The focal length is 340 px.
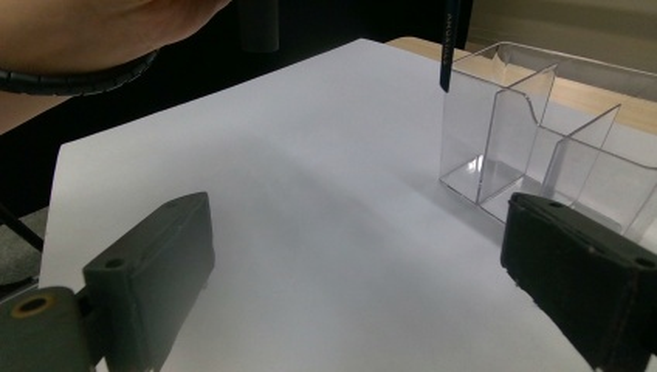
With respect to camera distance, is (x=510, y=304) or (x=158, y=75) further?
(x=158, y=75)

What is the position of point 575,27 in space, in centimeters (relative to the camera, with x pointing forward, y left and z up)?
(123.6, -91.7, 58.5)

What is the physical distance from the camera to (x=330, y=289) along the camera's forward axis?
224 millimetres

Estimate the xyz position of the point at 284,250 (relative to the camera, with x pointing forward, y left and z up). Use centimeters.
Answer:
(25.5, 3.3, -4.9)

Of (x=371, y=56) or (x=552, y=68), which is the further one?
(x=371, y=56)

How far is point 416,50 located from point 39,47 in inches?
20.56

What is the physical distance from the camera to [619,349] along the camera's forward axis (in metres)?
0.063

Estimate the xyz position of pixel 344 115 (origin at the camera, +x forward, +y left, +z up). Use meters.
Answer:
(0.398, -0.020, 0.082)

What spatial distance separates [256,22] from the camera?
19.8 cm

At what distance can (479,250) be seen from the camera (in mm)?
229

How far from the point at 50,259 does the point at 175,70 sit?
2.500ft

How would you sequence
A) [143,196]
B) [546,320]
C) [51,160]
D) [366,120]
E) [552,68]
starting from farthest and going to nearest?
[51,160], [366,120], [143,196], [552,68], [546,320]

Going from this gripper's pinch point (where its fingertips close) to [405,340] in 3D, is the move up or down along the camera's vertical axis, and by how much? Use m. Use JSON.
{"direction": "down", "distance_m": 0.082}

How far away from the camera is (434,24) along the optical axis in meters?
1.297

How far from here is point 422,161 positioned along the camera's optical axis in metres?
0.310

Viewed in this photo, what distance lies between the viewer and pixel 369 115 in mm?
389

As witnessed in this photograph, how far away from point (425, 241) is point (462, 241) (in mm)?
25

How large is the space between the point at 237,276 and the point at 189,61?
85.9 cm

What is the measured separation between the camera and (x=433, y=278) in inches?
8.59

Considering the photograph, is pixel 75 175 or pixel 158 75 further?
pixel 158 75

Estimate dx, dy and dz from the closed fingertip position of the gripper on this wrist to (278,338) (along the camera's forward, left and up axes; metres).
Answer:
(0.091, 0.039, -0.087)

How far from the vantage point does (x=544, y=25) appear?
4.327ft

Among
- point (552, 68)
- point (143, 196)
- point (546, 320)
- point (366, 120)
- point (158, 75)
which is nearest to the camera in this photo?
point (546, 320)

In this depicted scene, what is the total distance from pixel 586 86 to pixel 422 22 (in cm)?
130.1

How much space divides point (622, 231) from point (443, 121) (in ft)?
0.405

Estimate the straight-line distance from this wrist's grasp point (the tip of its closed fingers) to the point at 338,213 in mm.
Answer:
165

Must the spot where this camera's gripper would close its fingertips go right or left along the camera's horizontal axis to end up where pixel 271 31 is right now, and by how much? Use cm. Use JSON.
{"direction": "left", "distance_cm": 4.3}
